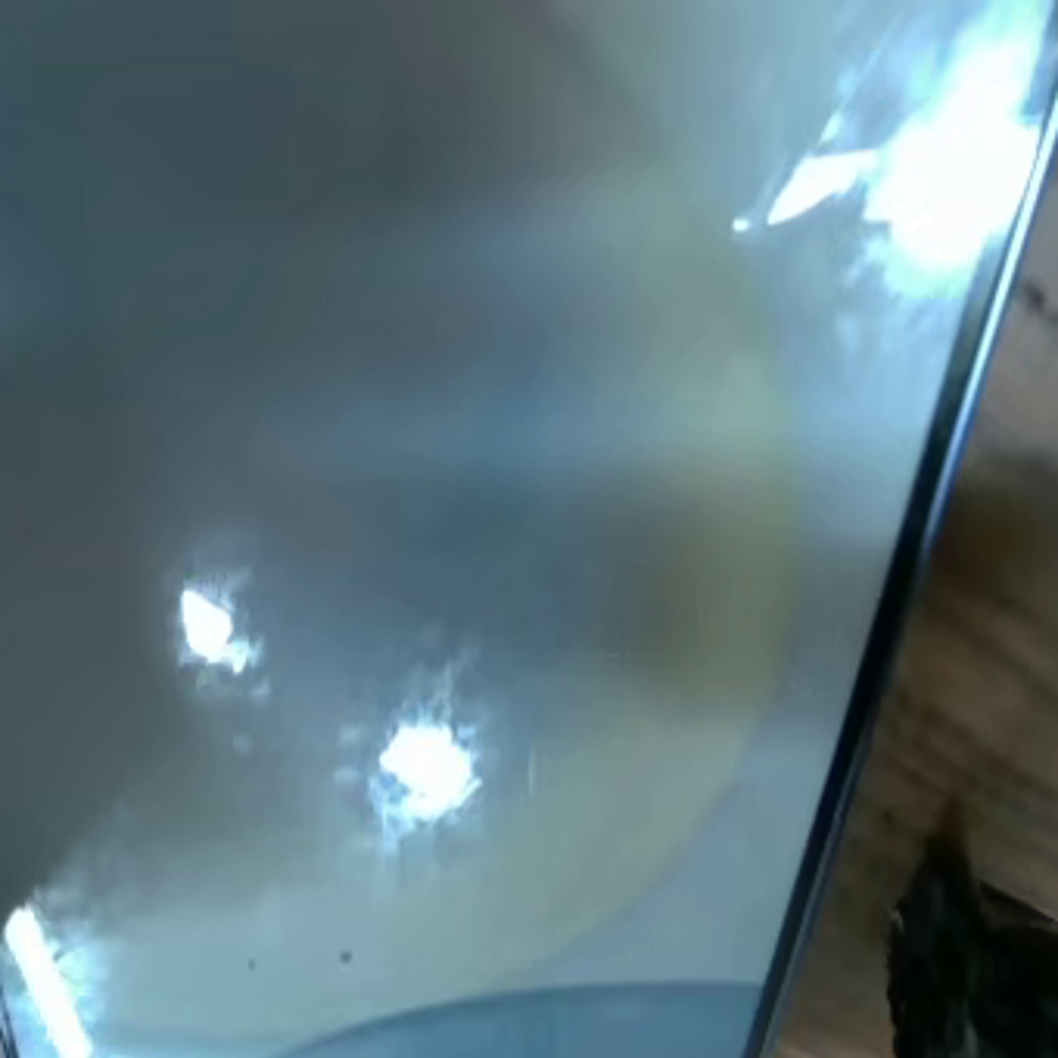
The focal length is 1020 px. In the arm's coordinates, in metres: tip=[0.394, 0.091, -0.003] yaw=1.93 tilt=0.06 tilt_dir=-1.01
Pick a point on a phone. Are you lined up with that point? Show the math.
Phone: pixel (409, 331)
Where the gripper would land: (425, 915)
Error right in the picture ≈ -0.002 m
Error up in the picture ≈ 0.055 m
Picture right, in the arm's axes = (cos(yaw), sin(yaw)) = (cos(1.93), sin(1.93)) = (-0.352, 0.936)
Picture up, in the arm's axes = (-sin(yaw), cos(yaw)) = (-0.936, -0.352)
Move = error right · picture right + error up · picture up = -0.002 · (-0.352, 0.936) + 0.055 · (-0.936, -0.352) = (-0.051, -0.021) m
Target = tip + move = (0.394, 0.091) + (-0.051, -0.021) = (0.343, 0.070) m
Length of the move = √((-0.051)² + (-0.021)²) = 0.055 m
Lined up (within 0.02 m)? 0.055 ≥ 0.02, so no
